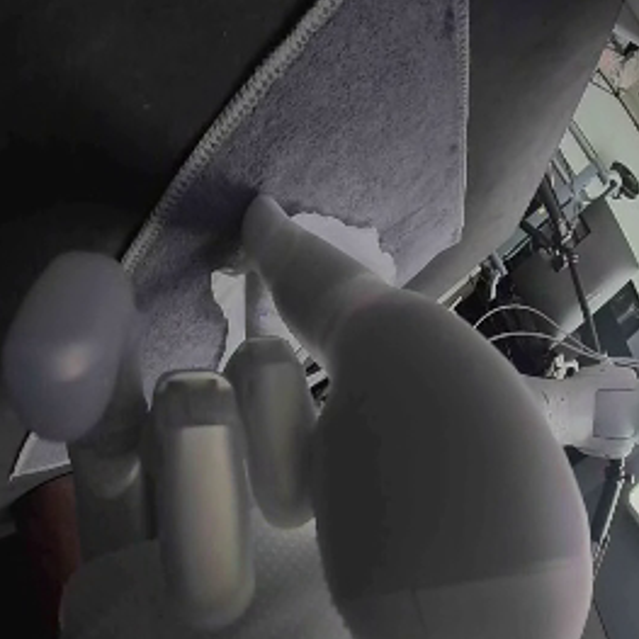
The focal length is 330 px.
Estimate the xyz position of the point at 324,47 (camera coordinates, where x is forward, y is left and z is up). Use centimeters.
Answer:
(8.6, -0.1, 6.5)

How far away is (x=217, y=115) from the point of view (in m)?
0.088

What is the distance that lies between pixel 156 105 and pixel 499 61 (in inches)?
6.35

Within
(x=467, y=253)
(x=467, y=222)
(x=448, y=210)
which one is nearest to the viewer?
(x=448, y=210)

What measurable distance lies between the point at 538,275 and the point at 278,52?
55.72 inches

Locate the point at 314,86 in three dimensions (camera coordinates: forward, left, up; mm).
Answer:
(96, 2, 60)

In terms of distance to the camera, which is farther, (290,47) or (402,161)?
(402,161)

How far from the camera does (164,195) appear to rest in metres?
0.096

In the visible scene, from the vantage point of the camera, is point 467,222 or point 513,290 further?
point 513,290

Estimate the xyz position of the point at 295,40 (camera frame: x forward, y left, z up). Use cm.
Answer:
(7.9, 0.7, 6.2)

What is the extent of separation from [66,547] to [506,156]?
44.2 centimetres

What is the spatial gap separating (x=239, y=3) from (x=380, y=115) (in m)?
0.074

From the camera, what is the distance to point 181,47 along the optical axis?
0.219ft

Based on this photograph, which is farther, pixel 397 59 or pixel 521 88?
pixel 521 88

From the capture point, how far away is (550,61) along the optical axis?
15.7cm

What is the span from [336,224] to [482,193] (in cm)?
19.8

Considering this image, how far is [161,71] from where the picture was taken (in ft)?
0.224

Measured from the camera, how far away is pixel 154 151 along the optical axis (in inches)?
3.33

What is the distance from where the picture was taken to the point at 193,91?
0.255ft

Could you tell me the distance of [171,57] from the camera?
0.220 ft

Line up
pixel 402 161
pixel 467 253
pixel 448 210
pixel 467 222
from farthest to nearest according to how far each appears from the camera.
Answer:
pixel 467 253, pixel 467 222, pixel 448 210, pixel 402 161

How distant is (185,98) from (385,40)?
0.065 meters

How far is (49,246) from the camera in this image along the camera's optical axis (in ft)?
0.269
